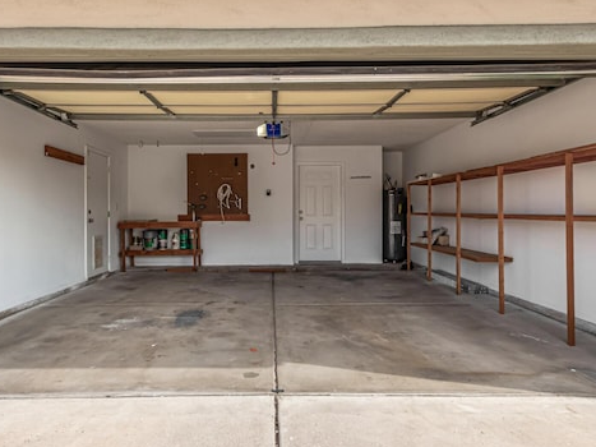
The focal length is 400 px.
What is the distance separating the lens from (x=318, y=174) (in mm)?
7997

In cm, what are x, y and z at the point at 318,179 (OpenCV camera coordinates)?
(39, -89, 800)

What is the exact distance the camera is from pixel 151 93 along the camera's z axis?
3.73 metres

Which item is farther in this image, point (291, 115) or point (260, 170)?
point (260, 170)

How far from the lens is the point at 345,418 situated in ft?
6.99

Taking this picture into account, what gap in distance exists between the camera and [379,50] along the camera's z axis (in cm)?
233

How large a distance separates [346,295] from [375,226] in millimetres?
3075

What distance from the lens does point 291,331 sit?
3658 millimetres

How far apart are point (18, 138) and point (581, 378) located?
542cm

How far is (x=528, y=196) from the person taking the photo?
450cm

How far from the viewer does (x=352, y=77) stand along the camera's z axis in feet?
9.53

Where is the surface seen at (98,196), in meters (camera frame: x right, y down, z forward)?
(-3.22, -0.44, 6.18)

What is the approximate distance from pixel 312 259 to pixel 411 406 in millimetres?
5813

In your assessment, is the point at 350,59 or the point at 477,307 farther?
the point at 477,307

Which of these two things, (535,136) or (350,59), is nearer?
(350,59)

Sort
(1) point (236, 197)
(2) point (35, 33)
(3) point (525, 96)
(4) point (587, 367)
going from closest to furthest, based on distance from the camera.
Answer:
(2) point (35, 33) → (4) point (587, 367) → (3) point (525, 96) → (1) point (236, 197)

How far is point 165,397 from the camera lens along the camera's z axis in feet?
7.59

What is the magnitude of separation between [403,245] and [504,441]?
6032mm

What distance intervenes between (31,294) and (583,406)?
509cm

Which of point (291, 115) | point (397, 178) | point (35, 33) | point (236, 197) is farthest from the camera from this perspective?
point (397, 178)

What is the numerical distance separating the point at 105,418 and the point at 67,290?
3714 mm

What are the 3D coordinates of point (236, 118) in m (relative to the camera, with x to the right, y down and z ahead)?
(-0.79, -1.34, 4.99)

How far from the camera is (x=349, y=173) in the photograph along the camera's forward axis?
7.94m
